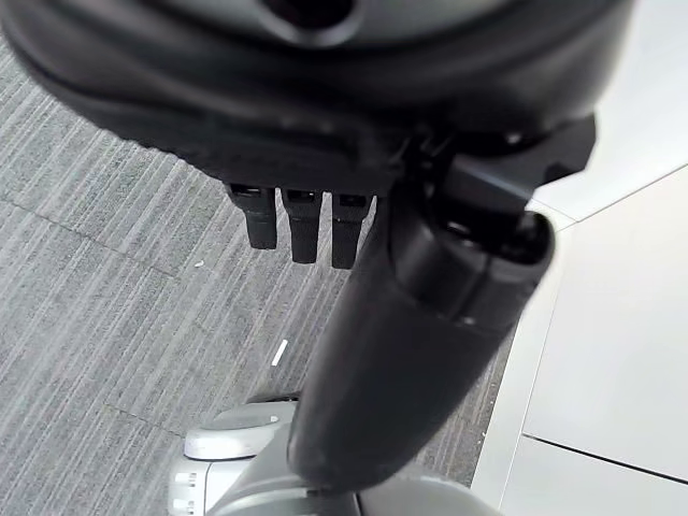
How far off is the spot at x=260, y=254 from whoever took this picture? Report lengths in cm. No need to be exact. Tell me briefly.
Roughly 66 centimetres.

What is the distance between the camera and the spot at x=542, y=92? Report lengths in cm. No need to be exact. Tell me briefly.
Maybe 5 centimetres.

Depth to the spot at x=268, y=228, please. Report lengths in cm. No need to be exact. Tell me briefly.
Roughly 13 centimetres.

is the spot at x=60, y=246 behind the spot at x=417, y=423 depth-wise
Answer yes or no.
Yes

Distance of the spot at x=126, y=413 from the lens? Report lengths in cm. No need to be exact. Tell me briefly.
57 centimetres.

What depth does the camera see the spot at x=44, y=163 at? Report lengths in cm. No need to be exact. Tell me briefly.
Approximately 63 centimetres.

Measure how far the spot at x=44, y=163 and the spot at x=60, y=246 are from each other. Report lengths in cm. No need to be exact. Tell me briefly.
Looks like 17 centimetres.

